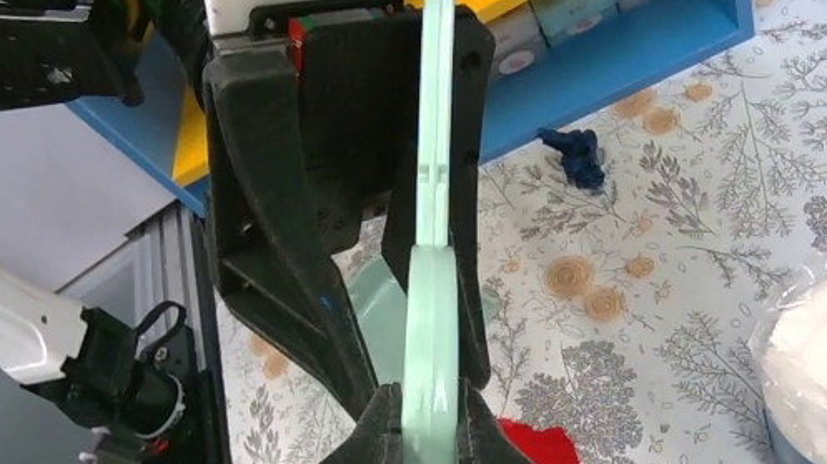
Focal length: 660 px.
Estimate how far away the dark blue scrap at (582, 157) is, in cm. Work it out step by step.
Physical size ≈ 5.3 cm
Endpoints: (564, 132), (602, 185)
Apparent size = √((602 - 564)² + (185 - 132)²) = 65 px
Depth = focal length × physical size / apparent size = 660 × 5.3 / 65 = 53.8 cm
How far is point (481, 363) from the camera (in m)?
0.23
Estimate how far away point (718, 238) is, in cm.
47.2
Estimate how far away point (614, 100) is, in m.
0.58
